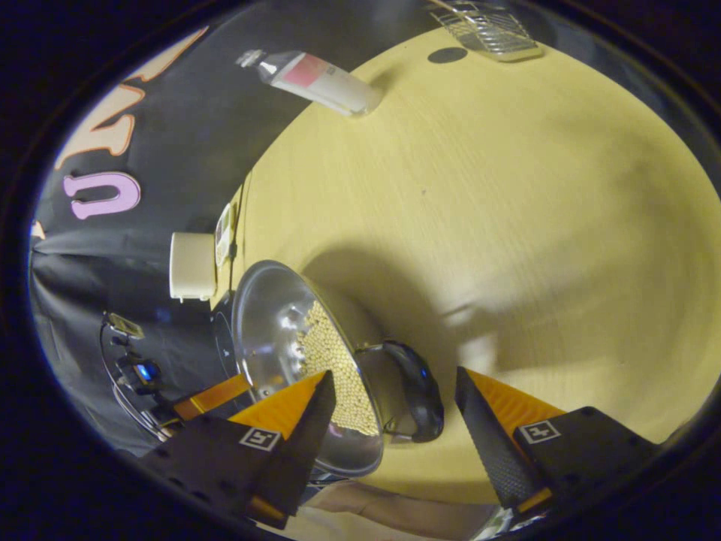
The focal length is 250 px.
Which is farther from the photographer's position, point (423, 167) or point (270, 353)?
point (270, 353)

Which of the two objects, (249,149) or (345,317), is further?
(249,149)

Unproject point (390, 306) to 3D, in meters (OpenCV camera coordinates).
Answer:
(0.027, 0.037, 0.216)

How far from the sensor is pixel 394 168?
0.215m

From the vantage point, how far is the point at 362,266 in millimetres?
241

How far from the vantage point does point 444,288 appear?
0.587ft

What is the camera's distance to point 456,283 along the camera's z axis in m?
0.172

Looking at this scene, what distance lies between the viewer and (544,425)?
2.03 inches

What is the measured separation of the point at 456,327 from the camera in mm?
171

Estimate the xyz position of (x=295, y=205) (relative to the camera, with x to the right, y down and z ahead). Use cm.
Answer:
(-9.9, -11.0, 34.1)

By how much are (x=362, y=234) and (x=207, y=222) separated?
665 millimetres

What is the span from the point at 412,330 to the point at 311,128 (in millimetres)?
384

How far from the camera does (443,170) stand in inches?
7.05

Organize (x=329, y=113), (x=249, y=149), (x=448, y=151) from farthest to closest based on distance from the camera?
(x=249, y=149) → (x=329, y=113) → (x=448, y=151)

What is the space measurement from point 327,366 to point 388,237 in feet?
0.622

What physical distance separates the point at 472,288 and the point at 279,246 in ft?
0.989

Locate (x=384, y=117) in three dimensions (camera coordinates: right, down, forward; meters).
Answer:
(0.021, -0.201, 0.225)

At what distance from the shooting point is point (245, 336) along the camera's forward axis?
30.5 centimetres

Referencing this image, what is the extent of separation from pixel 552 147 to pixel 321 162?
0.912ft

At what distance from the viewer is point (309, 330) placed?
29.8 cm

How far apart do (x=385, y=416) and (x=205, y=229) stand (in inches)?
32.43

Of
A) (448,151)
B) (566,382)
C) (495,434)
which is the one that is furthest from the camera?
(448,151)

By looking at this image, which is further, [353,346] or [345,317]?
[345,317]
